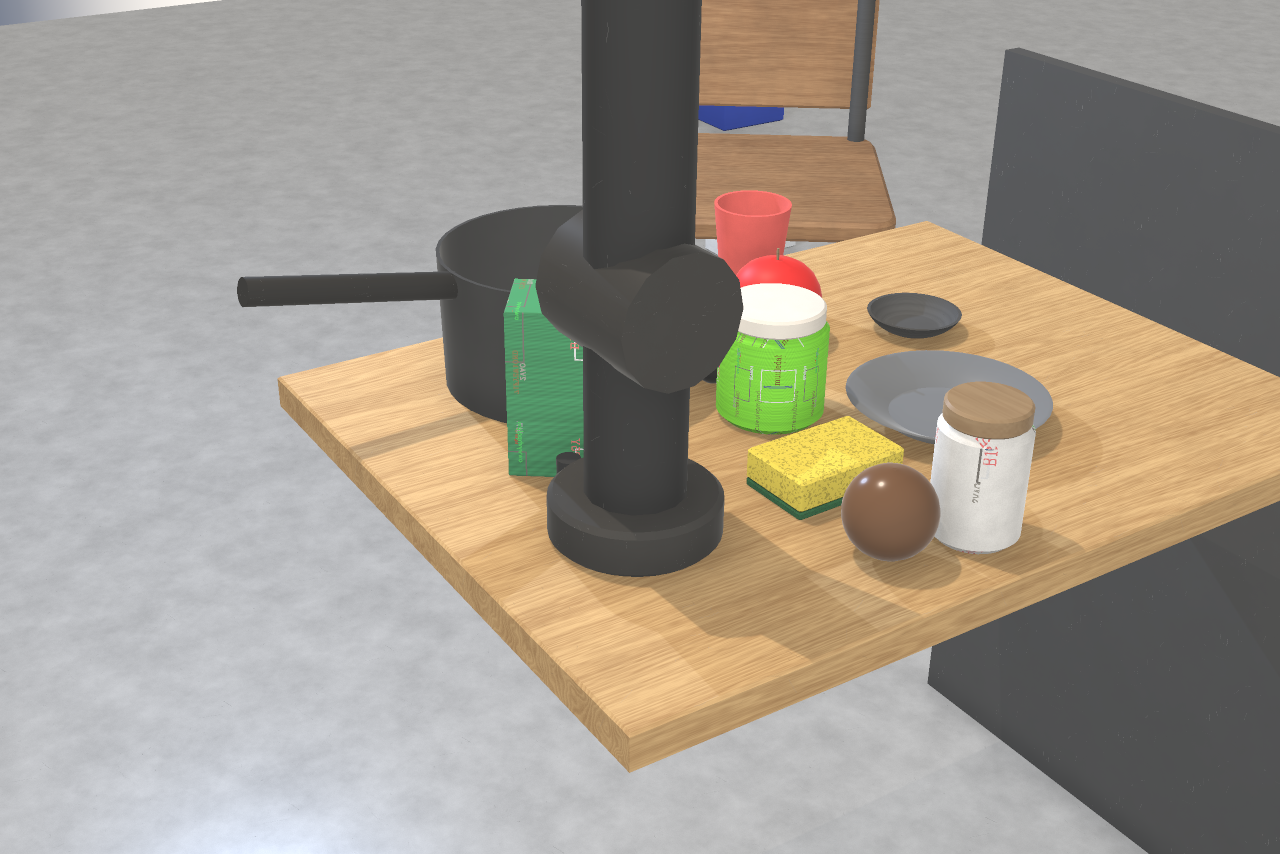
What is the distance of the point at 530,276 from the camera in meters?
1.362

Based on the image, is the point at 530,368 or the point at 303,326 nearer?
the point at 530,368

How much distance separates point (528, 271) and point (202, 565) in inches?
42.56

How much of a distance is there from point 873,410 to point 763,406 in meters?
0.094

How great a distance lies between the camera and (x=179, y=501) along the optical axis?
239.5cm

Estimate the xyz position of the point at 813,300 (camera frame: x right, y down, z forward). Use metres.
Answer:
(0.135, -0.099, 1.209)

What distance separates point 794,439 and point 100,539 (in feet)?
4.845

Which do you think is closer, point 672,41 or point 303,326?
point 672,41

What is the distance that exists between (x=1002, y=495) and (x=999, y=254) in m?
0.581

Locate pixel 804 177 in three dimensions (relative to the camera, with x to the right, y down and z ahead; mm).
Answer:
(252, -383, 2377)

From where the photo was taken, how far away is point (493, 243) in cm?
133.1

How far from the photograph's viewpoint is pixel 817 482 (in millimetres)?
1097

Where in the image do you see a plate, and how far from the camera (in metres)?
(923, 384), 1.288 metres

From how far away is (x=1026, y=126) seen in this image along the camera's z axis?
162.7 cm

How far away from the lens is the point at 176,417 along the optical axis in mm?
2641

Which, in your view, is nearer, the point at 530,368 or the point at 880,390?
the point at 530,368

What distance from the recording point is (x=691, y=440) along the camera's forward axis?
3.963ft

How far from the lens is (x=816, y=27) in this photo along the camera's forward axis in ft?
8.092
